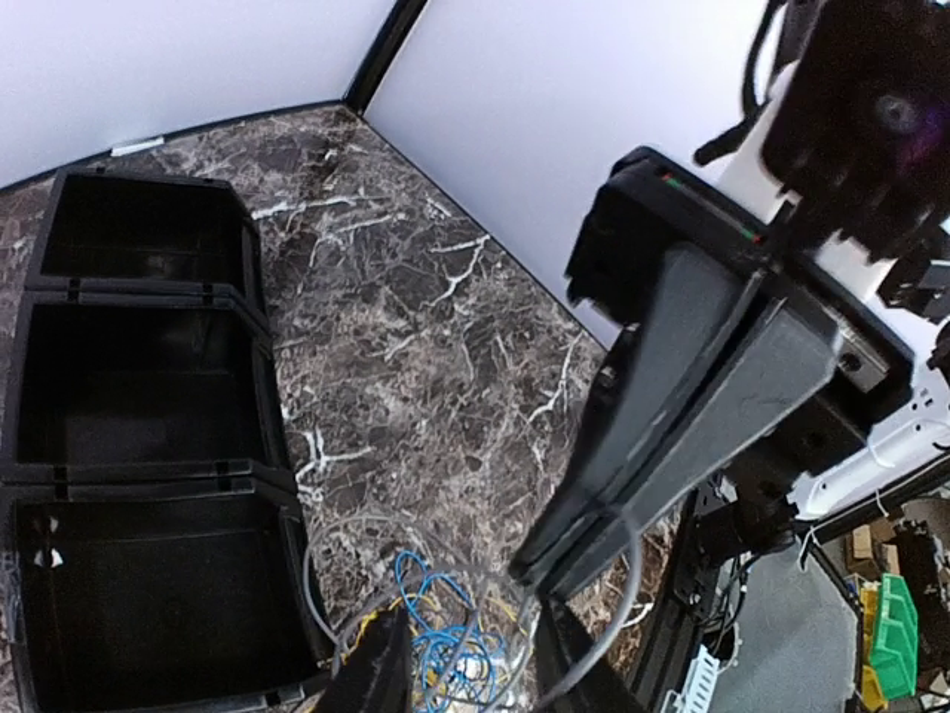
Prompt: What lateral offset do the fingertips have to make up to be aligned with the marble, in millimetres?
Response: 31 millimeters left.

Prompt: Should you shift left or right to be lined up with the black tray located at (126, 233)?
Response: Left.

Prompt: How much should the hand move up or down, in its own frame, to line up with the black tray located at (126, 233), in millimetres?
Response: 39 millimeters up.

Prompt: With 500 millimeters more along my pointing direction, would I still be short of the marble? True or false?
Response: False.

Prompt: From the tips of the fingers, how far forward along the approach axis is the black tray located at (126, 233), in millimetres?
Response: Roughly 296 millimeters.

